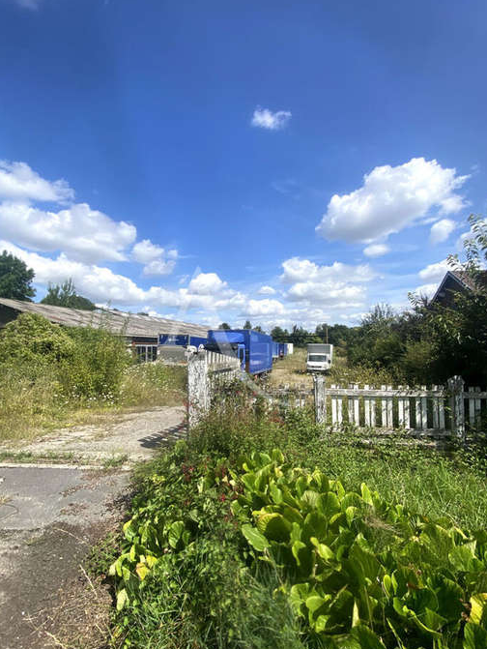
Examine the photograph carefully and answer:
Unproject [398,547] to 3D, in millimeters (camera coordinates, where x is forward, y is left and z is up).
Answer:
(1925, -885, -1290)

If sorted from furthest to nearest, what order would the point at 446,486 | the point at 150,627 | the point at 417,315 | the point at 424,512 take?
the point at 417,315 → the point at 446,486 → the point at 424,512 → the point at 150,627

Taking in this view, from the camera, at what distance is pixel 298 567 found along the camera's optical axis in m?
1.83

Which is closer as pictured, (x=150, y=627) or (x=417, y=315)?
(x=150, y=627)

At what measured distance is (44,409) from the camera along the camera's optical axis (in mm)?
8260

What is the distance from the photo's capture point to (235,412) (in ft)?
16.0

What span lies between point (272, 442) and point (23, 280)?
71503 mm

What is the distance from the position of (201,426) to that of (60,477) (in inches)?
85.8

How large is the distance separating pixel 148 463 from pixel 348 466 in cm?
274

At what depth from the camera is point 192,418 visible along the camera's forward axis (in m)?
5.30

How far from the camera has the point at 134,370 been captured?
12937 millimetres

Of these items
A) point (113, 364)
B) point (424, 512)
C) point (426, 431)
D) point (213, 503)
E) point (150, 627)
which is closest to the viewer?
point (150, 627)

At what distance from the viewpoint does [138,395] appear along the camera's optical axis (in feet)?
36.4

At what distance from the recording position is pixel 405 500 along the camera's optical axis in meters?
3.33

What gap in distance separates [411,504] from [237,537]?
1.98 meters

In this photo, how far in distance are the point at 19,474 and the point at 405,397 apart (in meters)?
6.36

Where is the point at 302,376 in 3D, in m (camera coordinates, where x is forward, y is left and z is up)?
(25.27, -4.38, -4.03)

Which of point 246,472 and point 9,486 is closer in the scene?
point 246,472

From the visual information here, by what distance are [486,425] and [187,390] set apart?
515cm

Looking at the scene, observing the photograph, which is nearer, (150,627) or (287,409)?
(150,627)

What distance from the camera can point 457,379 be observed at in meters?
5.87

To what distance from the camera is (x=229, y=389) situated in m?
6.23

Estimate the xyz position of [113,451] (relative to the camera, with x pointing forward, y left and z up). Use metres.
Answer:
(5.84, 2.35, -2.31)
